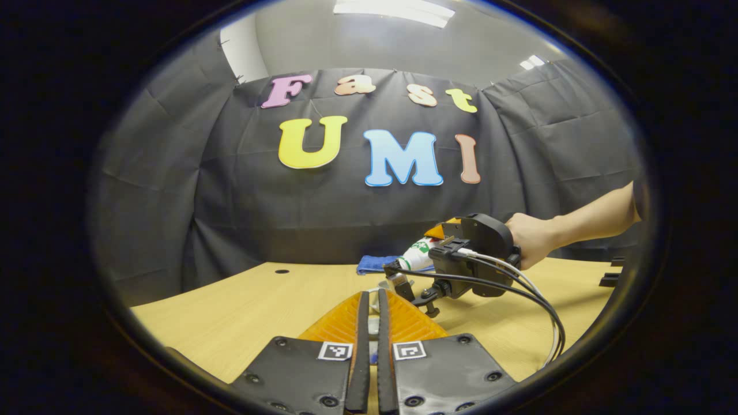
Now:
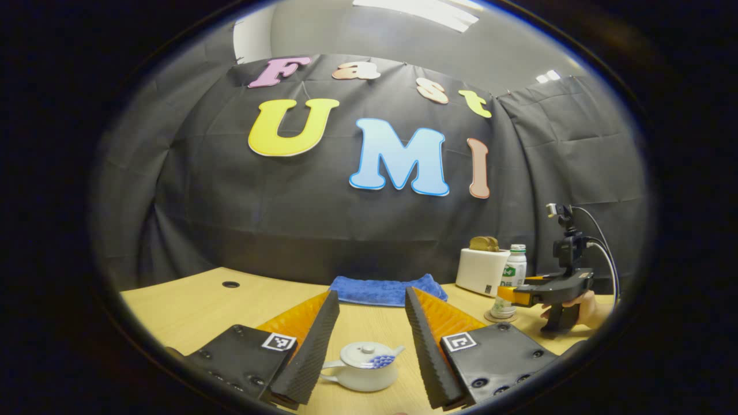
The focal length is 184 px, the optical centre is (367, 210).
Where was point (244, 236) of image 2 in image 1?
[288, 232]
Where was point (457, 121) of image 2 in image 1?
[446, 120]
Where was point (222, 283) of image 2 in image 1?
[275, 271]
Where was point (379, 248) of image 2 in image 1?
[394, 230]
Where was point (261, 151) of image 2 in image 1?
[293, 165]
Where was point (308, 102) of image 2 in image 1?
[321, 120]
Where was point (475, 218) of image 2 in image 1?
[470, 200]
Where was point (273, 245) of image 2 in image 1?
[312, 236]
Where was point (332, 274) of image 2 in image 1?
[359, 255]
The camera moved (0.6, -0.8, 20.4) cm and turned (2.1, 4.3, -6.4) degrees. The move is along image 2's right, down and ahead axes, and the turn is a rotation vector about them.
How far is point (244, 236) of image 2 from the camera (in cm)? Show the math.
In image 1: (288, 232)
Lens distortion: too large to triangulate
Estimated depth ≈ 54.8 cm
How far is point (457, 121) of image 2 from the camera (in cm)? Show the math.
In image 1: (446, 120)
Lens distortion: too large to triangulate
Estimated depth ≈ 72.3 cm
